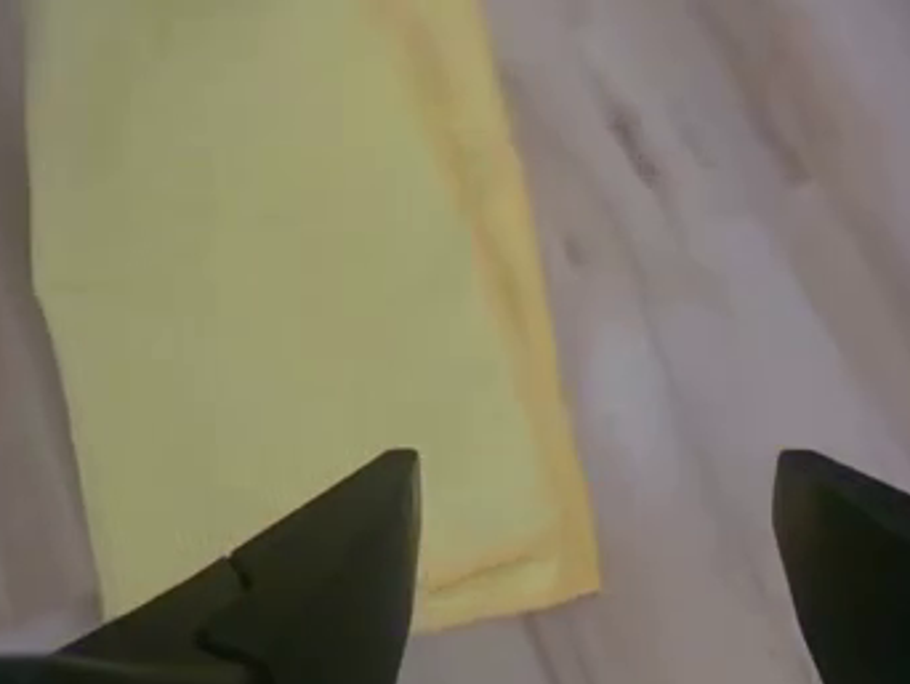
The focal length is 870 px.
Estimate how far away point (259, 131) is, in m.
0.275
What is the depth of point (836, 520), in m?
0.088
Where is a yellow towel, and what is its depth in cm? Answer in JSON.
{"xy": [291, 278], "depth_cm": 27.0}
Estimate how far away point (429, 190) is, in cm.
27.8
